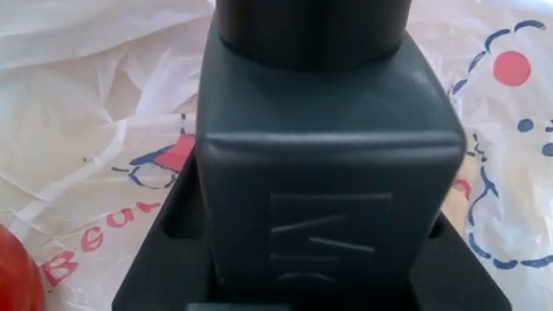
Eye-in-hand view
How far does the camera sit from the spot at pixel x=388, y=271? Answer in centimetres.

That's 6.8 cm.

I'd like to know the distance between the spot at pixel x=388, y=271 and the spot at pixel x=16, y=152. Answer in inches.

Somewhere around 6.9 in.

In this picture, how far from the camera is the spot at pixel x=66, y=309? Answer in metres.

It's 0.121 m away.

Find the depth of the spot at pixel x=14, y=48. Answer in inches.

It's roughly 7.0 in from the lens.

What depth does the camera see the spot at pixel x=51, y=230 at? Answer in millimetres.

I'd say 136 mm.

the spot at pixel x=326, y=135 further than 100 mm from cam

Nope.

